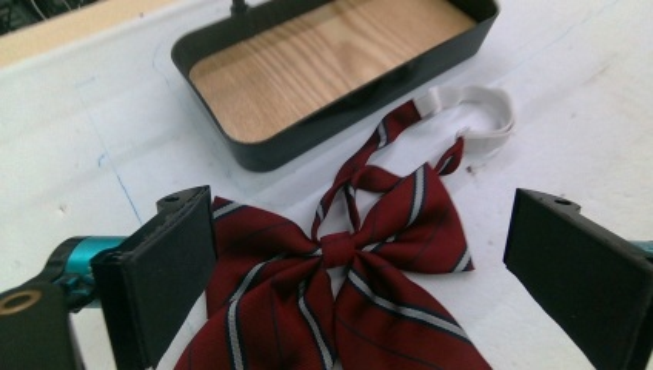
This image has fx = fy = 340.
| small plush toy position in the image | no small plush toy in this image |
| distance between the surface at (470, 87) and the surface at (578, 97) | 0.08 meters |
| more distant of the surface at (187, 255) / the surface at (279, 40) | the surface at (279, 40) |
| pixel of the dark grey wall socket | no dark grey wall socket visible |
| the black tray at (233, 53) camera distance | 0.22 meters |
